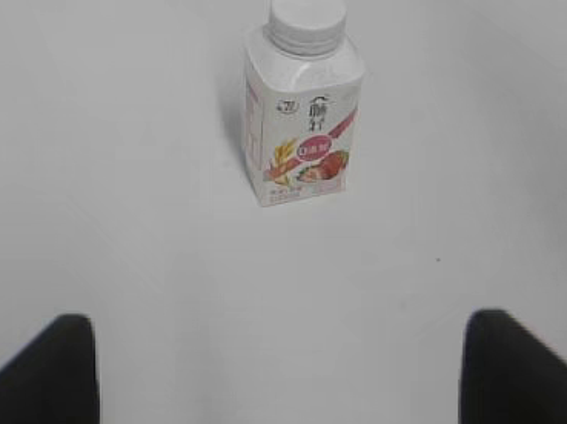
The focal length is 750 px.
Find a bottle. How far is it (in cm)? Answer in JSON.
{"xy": [303, 131], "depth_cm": 36.5}
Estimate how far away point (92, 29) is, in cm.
54.0
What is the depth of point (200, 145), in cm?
46.7
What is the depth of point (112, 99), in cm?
49.3
